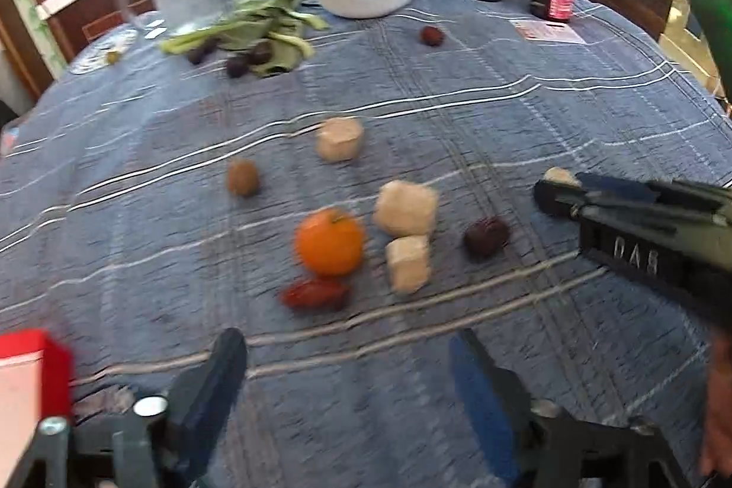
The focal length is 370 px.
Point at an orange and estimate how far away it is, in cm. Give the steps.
Location: (328, 238)
Edges: (294, 242), (363, 242)
Size in the image = 363 - 294 = 69 px
Actual size ≈ 3.2 cm
Distance from the camera = focal length · actual size / size in the image = 370 · 3.2 / 69 = 17.2 cm
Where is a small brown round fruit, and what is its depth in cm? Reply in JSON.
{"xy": [243, 182], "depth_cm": 20.7}
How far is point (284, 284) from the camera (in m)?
0.18
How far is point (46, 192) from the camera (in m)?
0.26
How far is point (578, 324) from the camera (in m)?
0.15
